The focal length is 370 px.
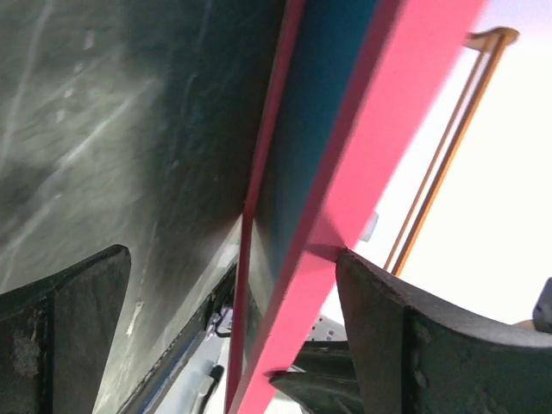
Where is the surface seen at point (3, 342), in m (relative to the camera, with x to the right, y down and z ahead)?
(-0.053, 0.027, 0.068)

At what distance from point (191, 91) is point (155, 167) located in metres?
0.057

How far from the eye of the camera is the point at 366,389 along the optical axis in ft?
0.367

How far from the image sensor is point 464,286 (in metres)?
0.897

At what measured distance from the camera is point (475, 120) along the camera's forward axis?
0.805 metres

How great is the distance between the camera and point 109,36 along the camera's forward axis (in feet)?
0.481

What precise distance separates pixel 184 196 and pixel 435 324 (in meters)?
0.253

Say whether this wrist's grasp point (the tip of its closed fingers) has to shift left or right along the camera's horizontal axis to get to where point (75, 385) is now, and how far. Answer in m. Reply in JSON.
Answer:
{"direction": "left", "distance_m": 0.038}

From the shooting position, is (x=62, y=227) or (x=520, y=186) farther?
(x=520, y=186)

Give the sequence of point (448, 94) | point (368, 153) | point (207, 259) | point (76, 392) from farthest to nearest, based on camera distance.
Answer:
point (448, 94), point (207, 259), point (368, 153), point (76, 392)

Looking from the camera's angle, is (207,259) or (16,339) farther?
(207,259)

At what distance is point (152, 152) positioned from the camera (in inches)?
8.66

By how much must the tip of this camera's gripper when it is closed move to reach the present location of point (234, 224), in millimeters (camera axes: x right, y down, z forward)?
(-45, 8, 409)

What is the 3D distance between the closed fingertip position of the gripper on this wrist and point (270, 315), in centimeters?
5.9

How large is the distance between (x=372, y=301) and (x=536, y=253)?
3.005 ft

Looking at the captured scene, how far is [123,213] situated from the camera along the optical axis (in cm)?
21.3

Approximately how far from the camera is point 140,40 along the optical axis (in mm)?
167

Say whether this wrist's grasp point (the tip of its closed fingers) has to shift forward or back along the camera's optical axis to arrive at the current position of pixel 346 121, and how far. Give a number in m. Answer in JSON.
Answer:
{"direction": "back", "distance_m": 0.029}

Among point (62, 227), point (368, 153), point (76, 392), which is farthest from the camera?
point (62, 227)

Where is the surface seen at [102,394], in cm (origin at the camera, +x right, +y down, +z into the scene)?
(-14.0, 15.1, 28.6)

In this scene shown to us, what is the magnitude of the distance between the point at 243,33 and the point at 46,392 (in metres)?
0.283

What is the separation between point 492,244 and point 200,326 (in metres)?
0.668

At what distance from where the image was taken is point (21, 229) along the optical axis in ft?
0.448

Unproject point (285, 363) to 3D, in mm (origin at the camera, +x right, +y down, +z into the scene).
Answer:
(5, 91, 216)

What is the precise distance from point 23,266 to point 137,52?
10.8cm

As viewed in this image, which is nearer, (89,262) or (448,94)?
(89,262)

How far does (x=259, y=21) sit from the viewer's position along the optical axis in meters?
0.324
